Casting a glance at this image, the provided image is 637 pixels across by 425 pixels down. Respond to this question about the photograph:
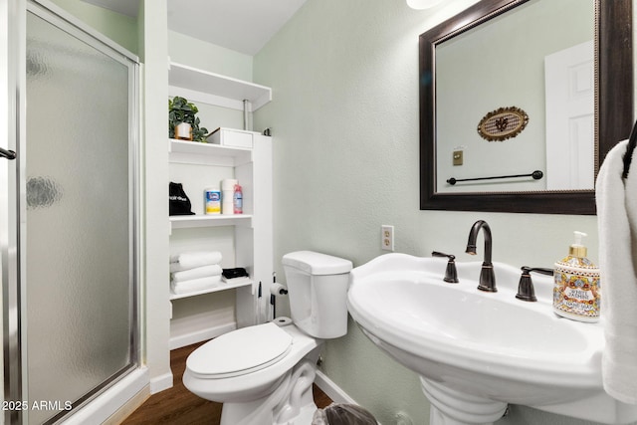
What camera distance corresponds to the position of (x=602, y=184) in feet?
1.33

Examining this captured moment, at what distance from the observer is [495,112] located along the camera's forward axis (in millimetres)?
910

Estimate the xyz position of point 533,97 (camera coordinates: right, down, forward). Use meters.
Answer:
(0.63, -0.34, 0.82)

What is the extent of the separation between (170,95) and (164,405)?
1.96 metres

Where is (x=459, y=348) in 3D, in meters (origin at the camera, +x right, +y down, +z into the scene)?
(0.24, 0.24, 0.48)

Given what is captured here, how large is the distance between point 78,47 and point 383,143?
144 cm

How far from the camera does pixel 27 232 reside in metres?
1.03

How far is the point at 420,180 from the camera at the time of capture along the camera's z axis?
3.59ft

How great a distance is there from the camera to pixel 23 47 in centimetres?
100

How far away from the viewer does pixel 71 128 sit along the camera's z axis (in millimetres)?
1234

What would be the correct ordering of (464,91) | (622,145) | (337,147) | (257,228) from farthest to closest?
1. (257,228)
2. (337,147)
3. (464,91)
4. (622,145)

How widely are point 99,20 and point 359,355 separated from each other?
101 inches

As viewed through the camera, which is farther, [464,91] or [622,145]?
[464,91]

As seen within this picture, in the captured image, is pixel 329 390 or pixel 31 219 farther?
pixel 329 390

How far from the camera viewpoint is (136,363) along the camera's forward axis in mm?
1556

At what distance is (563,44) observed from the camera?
76cm

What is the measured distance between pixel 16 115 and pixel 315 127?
4.11 feet

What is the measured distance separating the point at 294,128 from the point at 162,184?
34.1 inches

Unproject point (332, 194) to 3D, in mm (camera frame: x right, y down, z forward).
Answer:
(80, -99, 1540)

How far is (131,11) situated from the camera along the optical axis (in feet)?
6.08

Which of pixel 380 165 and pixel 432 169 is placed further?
pixel 380 165

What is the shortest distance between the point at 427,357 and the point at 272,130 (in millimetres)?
1876

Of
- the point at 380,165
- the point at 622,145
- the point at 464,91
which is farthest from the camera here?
the point at 380,165
